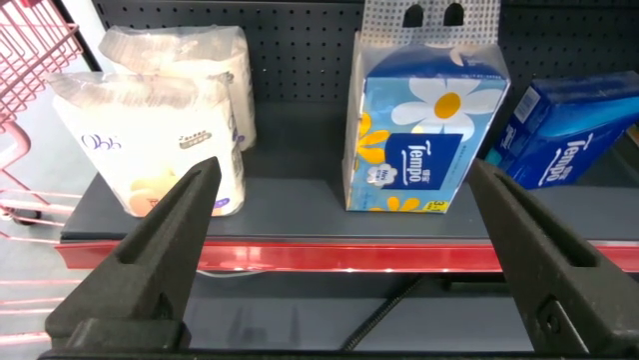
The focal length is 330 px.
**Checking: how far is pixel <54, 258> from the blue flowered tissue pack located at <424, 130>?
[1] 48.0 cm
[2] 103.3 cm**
[2] 103.3 cm

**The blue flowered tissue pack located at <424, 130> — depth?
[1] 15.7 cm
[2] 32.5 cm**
[2] 32.5 cm

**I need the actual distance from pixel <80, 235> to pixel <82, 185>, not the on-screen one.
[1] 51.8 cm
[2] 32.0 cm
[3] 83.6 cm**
[3] 83.6 cm

